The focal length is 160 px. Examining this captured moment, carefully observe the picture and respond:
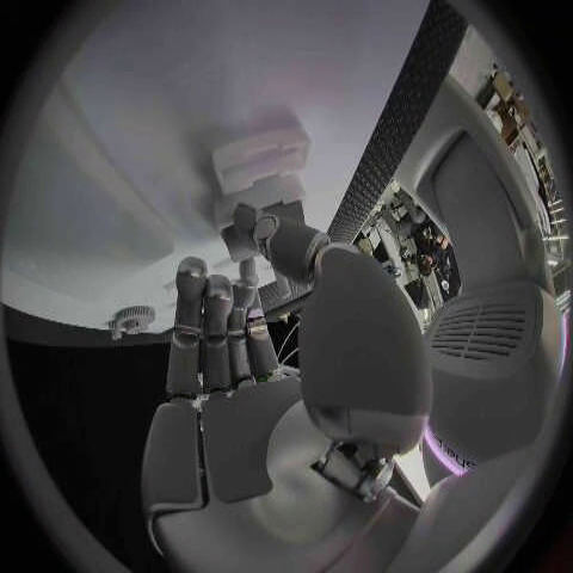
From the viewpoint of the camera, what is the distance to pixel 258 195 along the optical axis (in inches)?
4.28

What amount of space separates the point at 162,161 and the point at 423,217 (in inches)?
91.33

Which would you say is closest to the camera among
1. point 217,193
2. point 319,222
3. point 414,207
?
point 217,193

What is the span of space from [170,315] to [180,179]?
0.239 m

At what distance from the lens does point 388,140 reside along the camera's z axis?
0.353 feet

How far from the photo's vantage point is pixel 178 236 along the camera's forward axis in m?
0.112

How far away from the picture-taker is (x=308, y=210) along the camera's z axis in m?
0.163

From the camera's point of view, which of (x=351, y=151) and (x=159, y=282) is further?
(x=159, y=282)

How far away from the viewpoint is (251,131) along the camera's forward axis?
0.071m

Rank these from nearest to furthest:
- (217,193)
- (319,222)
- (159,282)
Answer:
1. (217,193)
2. (159,282)
3. (319,222)

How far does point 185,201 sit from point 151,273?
8.6 cm

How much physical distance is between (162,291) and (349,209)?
263mm

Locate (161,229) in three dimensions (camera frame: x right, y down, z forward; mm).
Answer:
(-88, -33, 96)

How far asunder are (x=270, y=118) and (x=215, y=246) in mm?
106

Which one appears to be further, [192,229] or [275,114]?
[192,229]

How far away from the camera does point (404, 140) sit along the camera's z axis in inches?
4.35

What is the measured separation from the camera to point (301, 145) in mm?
83

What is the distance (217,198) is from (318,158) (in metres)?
0.077

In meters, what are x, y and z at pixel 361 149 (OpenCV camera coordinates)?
(0.067, -0.093, 0.110)

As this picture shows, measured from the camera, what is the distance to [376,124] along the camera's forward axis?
0.297ft

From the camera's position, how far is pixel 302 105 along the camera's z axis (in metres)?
0.067

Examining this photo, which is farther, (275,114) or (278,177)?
(278,177)

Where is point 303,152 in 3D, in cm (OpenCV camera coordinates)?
(1.3, -6.7, 8.7)
